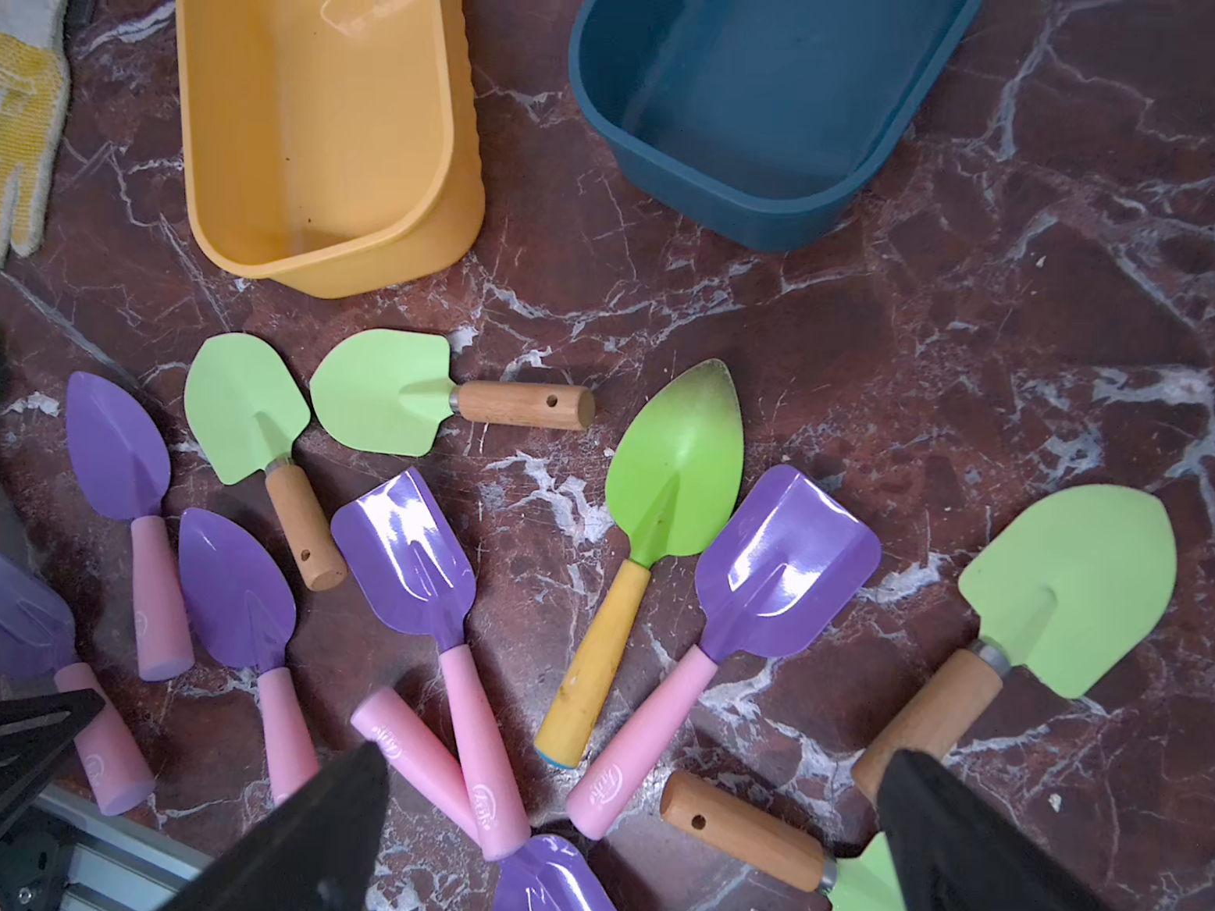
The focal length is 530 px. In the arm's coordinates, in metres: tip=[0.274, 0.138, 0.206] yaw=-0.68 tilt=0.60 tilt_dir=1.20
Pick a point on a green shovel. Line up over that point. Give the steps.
Green shovel: at (675, 466)
Going straight down, the gripper lands at: (705, 612)
Gap right in the picture ≈ -0.016 m
Gap up in the picture ≈ 0.074 m
Picture right, in the arm's axes = (cos(yaw), sin(yaw)) = (cos(-0.68), sin(-0.68)) = (0.778, -0.629)
Picture up, in the arm's axes = (-sin(yaw), cos(yaw)) = (0.629, 0.778)
Move = gap right × picture right + gap up × picture up = -0.016 × (0.778, -0.629) + 0.074 × (0.629, 0.778) = (0.034, 0.068) m
Goal = tip + move = (0.274, 0.138) + (0.034, 0.068) = (0.308, 0.206) m
Length of the move = √(0.034² + 0.068²) = 0.076 m
Lined up before moving (within 0.02 m)? 0.076 ≥ 0.02, so no
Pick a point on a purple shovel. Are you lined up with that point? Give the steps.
Purple shovel: at (790, 560)
Going straight down, the gripper lands at: (705, 612)
Gap right in the picture ≈ 0.044 m
Gap up in the picture ≈ 0.027 m
Picture right, in the arm's axes = (cos(yaw), sin(yaw)) = (cos(-0.68), sin(-0.68)) = (0.778, -0.629)
Picture up, in the arm's axes = (-sin(yaw), cos(yaw)) = (0.629, 0.778)
Move = gap right × picture right + gap up × picture up = 0.044 × (0.778, -0.629) + 0.027 × (0.629, 0.778) = (0.051, -0.007) m
Goal = tip + move = (0.274, 0.138) + (0.051, -0.007) = (0.325, 0.131) m
Length of the move = √(0.051² + (-0.007)²) = 0.051 m
Lined up (within 0.02 m)? 0.051 ≥ 0.02, so no
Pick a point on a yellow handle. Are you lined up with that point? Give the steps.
Yellow handle: at (571, 717)
Going straight down, the gripper lands at: (705, 612)
Gap right in the picture ≈ -0.065 m
Gap up in the picture ≈ -0.046 m
Picture right, in the arm's axes = (cos(yaw), sin(yaw)) = (cos(-0.68), sin(-0.68)) = (0.778, -0.629)
Picture up, in the arm's axes = (-sin(yaw), cos(yaw)) = (0.629, 0.778)
Move = gap right × picture right + gap up × picture up = -0.065 × (0.778, -0.629) + (-0.046) × (0.629, 0.778) = (-0.080, 0.005) m
Goal = tip + move = (0.274, 0.138) + (-0.080, 0.005) = (0.194, 0.143) m
Length of the move = √((-0.080)² + 0.005²) = 0.080 m
Lined up (within 0.02 m)? 0.080 ≥ 0.02, so no
